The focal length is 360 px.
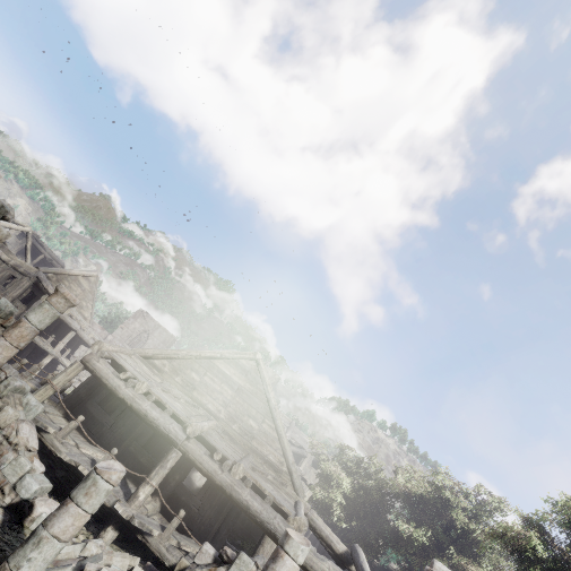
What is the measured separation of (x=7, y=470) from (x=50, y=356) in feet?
67.7

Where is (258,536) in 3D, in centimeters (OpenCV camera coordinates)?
(-176, 1601, 2446)

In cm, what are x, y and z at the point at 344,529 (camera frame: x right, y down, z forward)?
(364, 1510, 2372)

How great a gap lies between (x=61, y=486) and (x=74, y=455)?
2.70 meters

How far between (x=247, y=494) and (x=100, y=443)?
5.78 meters

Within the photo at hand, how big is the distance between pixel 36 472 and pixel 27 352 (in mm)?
21835

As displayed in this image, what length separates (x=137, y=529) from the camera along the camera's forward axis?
10.4 meters

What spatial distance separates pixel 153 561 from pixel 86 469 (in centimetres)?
353

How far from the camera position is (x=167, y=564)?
33.0 ft

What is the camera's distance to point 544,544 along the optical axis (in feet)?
35.1

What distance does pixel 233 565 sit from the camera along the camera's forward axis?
845cm

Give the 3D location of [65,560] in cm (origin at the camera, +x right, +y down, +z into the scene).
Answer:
(-444, 550, 768)

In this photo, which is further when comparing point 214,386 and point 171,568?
point 214,386

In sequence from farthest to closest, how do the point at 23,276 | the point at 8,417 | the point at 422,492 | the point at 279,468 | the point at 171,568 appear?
the point at 23,276
the point at 422,492
the point at 279,468
the point at 171,568
the point at 8,417

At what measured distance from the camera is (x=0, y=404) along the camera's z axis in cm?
938

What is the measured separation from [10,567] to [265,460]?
8.75 meters

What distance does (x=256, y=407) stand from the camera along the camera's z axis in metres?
14.6

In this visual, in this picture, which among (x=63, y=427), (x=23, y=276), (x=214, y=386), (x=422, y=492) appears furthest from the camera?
(x=23, y=276)

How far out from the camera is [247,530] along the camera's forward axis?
80.6 ft

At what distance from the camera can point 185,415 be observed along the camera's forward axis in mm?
12456

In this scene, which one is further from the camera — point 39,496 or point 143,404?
point 143,404

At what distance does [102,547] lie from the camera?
8.58m

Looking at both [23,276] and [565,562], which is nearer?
[565,562]
